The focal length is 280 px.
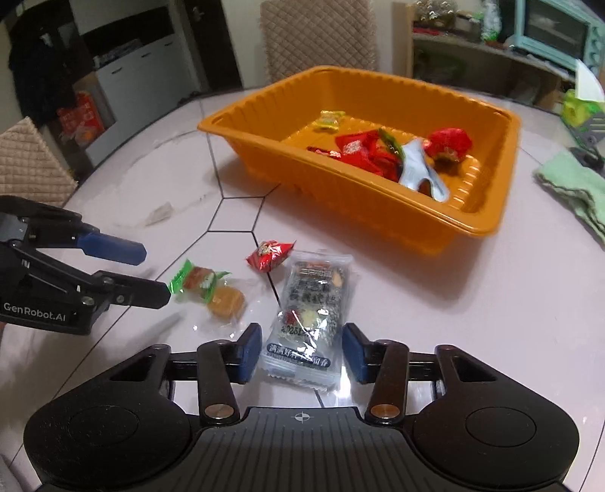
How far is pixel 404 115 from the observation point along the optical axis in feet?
0.960

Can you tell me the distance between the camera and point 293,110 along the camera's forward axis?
1.041 feet

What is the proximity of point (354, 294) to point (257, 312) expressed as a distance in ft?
0.226

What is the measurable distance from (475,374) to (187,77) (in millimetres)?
3333

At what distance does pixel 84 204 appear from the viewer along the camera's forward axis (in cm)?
33.9

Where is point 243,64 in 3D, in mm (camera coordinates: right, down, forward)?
(-290, -973, 1130)

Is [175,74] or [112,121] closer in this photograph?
[112,121]

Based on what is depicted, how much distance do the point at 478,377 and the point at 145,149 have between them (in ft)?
1.685

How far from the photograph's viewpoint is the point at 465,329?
16.3cm

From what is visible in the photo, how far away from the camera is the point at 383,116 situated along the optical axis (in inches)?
12.29

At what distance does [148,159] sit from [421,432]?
1.516ft

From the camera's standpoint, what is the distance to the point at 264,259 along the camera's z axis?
0.197 meters

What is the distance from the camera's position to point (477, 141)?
25.0 cm

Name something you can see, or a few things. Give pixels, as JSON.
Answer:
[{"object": "clear packet", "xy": [308, 321]}, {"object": "orange tray", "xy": [378, 196]}]

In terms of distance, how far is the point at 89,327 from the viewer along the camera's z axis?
108mm

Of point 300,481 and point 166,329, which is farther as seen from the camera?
point 166,329

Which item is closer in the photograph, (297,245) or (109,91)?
(297,245)

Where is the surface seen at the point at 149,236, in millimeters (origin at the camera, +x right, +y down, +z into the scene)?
(-157, -26, 261)
